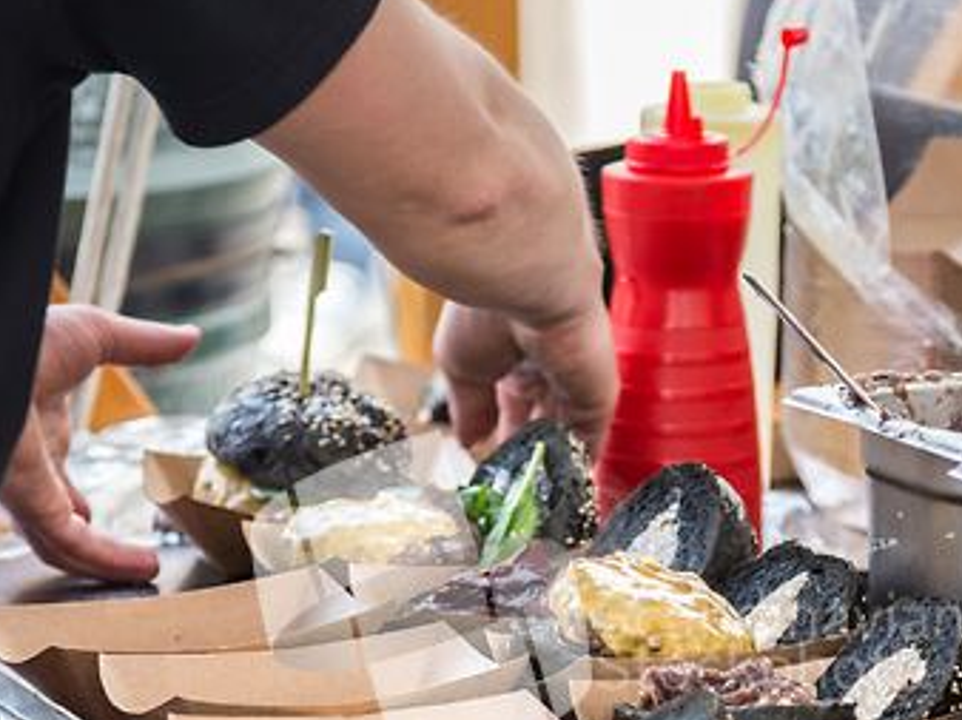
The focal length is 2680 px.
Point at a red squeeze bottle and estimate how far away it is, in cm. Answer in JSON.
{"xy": [678, 311], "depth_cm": 137.6}
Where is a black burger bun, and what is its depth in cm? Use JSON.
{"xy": [300, 428], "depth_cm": 139.5}
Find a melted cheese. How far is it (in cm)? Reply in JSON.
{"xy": [644, 610], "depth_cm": 116.0}
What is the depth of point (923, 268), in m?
1.474
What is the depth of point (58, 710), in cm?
120.8
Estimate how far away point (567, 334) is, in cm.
133.8
